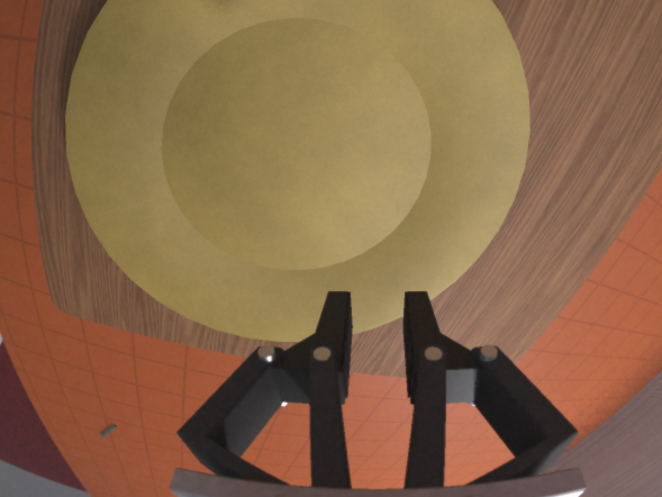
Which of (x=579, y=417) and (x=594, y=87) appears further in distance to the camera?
(x=579, y=417)

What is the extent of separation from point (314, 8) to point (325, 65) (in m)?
0.03

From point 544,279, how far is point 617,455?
508mm

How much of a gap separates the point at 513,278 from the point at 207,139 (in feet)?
0.73

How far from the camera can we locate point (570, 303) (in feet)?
0.91

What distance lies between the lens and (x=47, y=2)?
0.12m

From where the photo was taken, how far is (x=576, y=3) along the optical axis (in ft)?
0.46

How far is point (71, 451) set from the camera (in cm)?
39.1

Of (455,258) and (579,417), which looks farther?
(579,417)

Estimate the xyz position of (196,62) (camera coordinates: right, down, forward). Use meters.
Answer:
(-0.064, -0.085, 0.151)

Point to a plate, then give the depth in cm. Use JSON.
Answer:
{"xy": [296, 141], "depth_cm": 17.9}

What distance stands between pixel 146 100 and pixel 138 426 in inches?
13.43

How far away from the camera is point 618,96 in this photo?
17.0 centimetres

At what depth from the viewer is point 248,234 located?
208 mm

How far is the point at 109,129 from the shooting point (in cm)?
15.7

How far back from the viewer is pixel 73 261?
0.21 metres

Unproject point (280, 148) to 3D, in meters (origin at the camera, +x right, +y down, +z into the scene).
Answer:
(-0.026, -0.049, 0.180)
